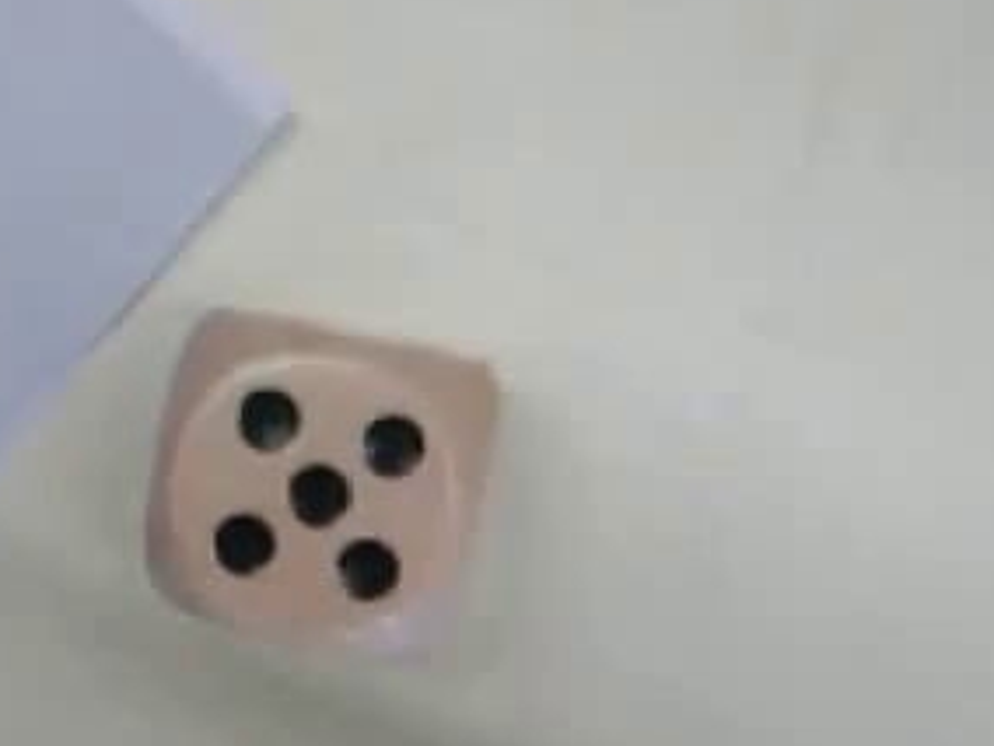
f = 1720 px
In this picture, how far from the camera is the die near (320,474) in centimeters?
15.5

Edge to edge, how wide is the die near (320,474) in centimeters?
2.9

